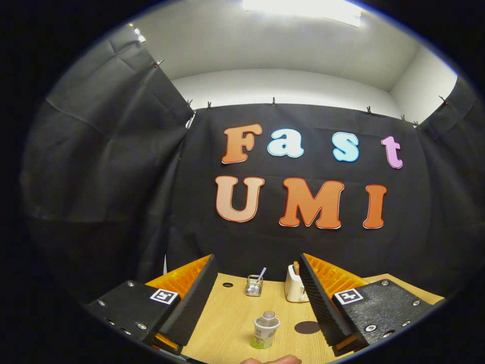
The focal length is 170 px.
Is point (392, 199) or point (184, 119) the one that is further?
point (184, 119)

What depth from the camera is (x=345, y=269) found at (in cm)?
65.1

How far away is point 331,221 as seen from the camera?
741 mm

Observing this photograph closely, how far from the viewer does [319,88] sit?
151.8 centimetres

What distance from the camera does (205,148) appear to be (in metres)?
1.07

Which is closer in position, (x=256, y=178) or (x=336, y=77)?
(x=256, y=178)

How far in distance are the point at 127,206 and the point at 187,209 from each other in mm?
386

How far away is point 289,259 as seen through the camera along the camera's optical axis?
74.8 cm

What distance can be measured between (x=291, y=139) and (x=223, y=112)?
606 millimetres

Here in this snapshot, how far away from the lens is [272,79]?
65.89 inches

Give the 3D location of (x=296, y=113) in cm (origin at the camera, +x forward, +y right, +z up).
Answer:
(102.1, 36.0, 54.9)

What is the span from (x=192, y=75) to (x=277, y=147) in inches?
89.96

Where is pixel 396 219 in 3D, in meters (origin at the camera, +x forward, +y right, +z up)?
(0.641, 0.916, -0.248)

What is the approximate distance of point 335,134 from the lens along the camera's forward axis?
895 millimetres

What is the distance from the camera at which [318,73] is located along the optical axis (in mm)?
1610

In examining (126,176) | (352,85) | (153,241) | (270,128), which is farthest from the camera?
(352,85)

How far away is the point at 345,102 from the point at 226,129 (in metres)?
1.45
